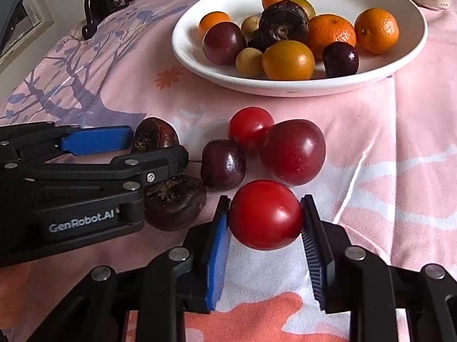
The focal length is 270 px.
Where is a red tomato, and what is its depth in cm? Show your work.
Location: (265, 215)
Endpoints: (229, 215), (303, 215)
Size in the image = 303 − 229 = 74 px
Real size ≈ 3.0 cm
Distance from the camera = focal length × real size / size in the image = 270 × 3.0 / 74 = 10.9 cm
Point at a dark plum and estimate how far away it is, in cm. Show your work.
Location: (223, 163)
Endpoints: (201, 164), (246, 164)
Size in the image = 246 − 201 = 45 px
Real size ≈ 2.7 cm
Distance from the camera = focal length × real size / size in the image = 270 × 2.7 / 45 = 16.2 cm
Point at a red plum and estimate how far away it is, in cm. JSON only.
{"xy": [292, 152], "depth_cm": 13.9}
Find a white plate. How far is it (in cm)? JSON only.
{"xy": [407, 26], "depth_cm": 22.5}
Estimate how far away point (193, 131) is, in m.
0.200
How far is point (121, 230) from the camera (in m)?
0.092
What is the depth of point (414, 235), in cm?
12.5
